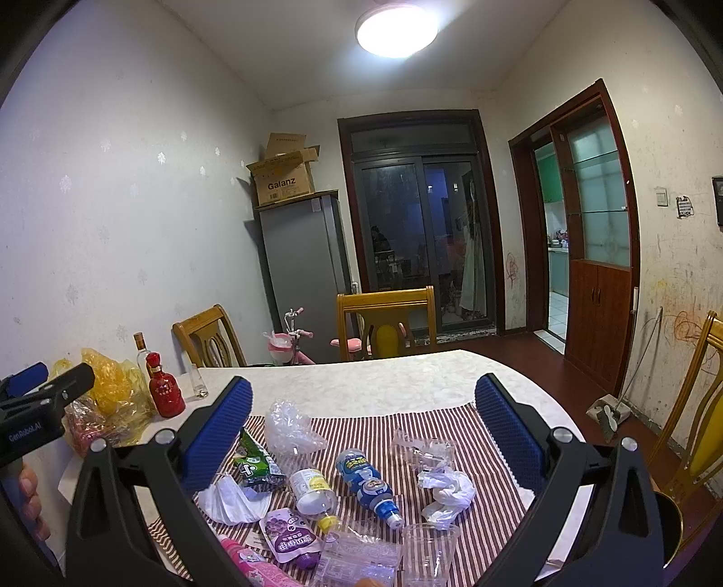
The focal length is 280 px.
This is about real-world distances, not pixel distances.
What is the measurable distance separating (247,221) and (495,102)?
2.82 m

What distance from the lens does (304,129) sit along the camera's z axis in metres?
2.45

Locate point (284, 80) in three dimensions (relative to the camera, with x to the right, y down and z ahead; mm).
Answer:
(-743, -1979, 1839)

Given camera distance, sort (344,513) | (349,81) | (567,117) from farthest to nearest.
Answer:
(349,81), (567,117), (344,513)

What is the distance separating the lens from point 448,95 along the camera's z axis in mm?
2273

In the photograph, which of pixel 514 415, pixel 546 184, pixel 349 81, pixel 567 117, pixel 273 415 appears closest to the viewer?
pixel 514 415

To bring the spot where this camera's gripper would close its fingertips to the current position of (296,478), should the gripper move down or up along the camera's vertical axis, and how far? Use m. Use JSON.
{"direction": "down", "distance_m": 0.242}

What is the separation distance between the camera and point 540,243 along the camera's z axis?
251.9 centimetres

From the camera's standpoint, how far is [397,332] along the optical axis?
1.10m

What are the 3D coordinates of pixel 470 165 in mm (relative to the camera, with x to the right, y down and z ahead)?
(1122, -1448, 2606)

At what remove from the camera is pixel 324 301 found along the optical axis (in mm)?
2063

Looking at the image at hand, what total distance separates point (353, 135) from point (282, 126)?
2.540 feet

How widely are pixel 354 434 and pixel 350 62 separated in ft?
8.56

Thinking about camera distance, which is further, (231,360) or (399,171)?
(399,171)

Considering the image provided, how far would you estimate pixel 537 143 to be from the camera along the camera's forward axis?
2065mm

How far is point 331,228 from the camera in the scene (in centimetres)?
194.9

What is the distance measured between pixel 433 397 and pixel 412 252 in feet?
7.72

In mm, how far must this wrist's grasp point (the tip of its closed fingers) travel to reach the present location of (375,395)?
609

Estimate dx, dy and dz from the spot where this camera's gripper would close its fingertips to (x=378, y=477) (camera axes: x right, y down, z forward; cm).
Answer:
(1.7, 24.3, 24.0)

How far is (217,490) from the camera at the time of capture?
33.2cm

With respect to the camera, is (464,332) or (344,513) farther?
(464,332)

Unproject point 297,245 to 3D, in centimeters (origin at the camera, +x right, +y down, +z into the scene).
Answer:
(-51.6, -39.7, 198.8)

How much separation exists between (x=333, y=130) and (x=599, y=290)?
2.80 metres

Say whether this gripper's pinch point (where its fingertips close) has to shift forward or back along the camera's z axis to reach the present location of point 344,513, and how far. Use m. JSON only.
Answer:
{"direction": "forward", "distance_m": 0.207}

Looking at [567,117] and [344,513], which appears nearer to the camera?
[344,513]

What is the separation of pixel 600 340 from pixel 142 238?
9.136 ft

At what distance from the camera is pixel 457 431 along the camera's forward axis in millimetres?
499
